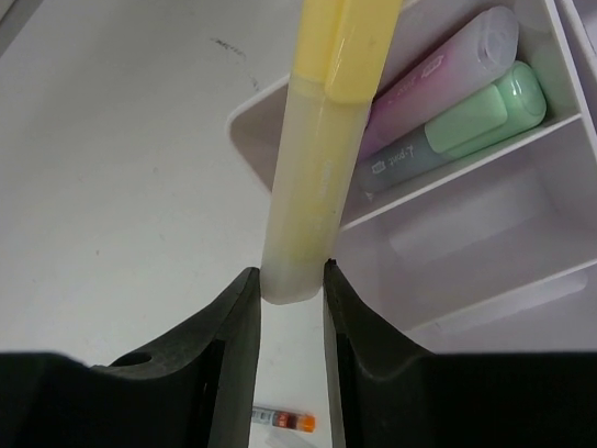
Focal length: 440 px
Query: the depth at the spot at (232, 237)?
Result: 294 mm.
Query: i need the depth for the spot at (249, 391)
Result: 107 mm.
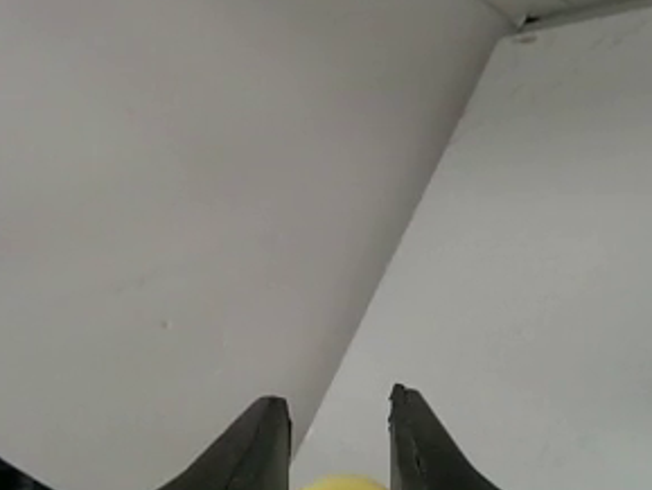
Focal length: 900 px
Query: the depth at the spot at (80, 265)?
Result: 854 mm.
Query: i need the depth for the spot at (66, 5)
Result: 834 mm.
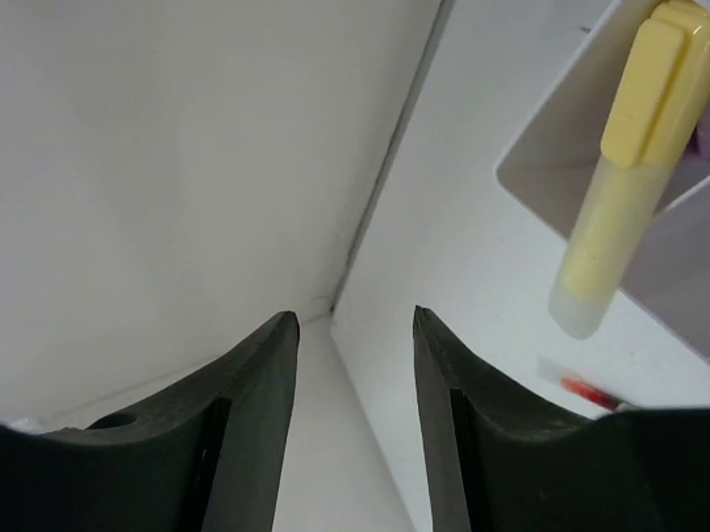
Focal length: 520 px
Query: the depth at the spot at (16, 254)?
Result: 502 mm.
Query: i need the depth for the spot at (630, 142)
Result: 147 mm.
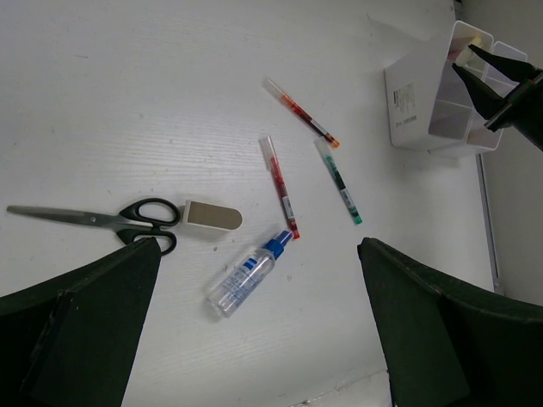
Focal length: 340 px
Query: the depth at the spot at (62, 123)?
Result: 340 mm.
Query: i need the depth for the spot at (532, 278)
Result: 672 mm.
